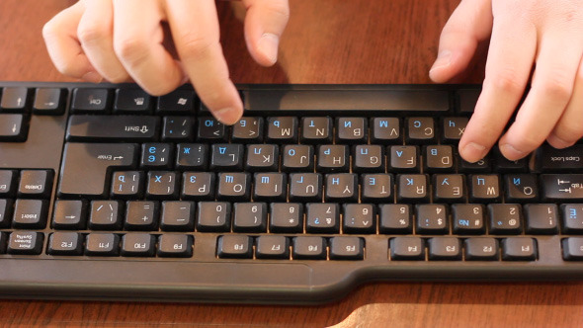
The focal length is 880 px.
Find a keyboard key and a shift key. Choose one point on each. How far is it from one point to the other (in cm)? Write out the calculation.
Keyboard key: at (93, 167), depth ≈ 47.3 cm
Shift key: at (113, 127), depth ≈ 48.1 cm
Difference in the image plane ≈ 2.3 cm
Depth difference = 48.1 − 47.3 = 0.8 cm
Straight-line distance = √(difference in the image plane² + depth difference²) = √(2.3² + 0.8²) = 2.4 cm
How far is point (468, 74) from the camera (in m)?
0.505
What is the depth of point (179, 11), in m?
0.448
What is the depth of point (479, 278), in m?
0.448
